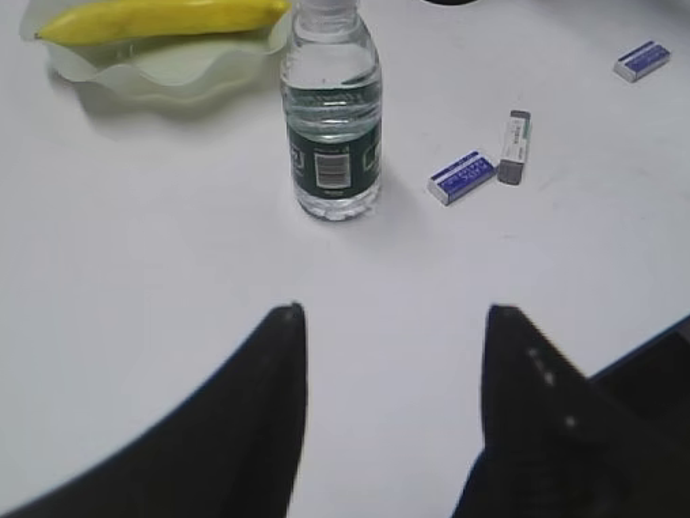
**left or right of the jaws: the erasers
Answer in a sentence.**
To center on the erasers, the arm must translate right.

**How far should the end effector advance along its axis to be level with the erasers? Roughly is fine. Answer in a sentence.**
Along the tool axis, the erasers sits beyond the tool tip by 32 cm.

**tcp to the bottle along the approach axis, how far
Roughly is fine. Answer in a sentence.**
Along where the gripper points, the separation between its tips and the bottle is 25 cm.

